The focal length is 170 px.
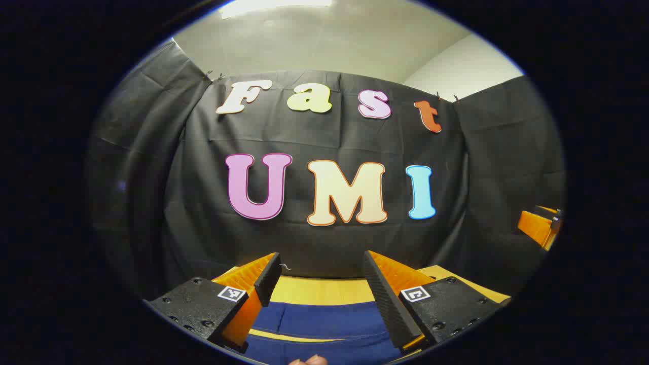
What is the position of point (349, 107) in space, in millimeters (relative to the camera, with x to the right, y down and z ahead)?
(125, -426, 693)

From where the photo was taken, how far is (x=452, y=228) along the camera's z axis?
655 millimetres

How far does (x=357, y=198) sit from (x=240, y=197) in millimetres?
499

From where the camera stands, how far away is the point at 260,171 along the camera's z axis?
2.142ft

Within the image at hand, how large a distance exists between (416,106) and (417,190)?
545 mm

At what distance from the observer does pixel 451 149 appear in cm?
66.0

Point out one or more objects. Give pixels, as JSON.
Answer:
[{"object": "jeans", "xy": [324, 319]}]

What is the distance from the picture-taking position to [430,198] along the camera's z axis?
25.57 inches

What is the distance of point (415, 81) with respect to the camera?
1.16m

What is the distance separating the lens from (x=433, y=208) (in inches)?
25.49

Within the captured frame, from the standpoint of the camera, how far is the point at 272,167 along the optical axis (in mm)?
650

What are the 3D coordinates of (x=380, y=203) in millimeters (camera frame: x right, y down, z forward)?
(237, 86, 651)

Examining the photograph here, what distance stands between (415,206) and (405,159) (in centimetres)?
24.9

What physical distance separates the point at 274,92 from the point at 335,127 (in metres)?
0.40

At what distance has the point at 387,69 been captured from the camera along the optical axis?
1.19 meters
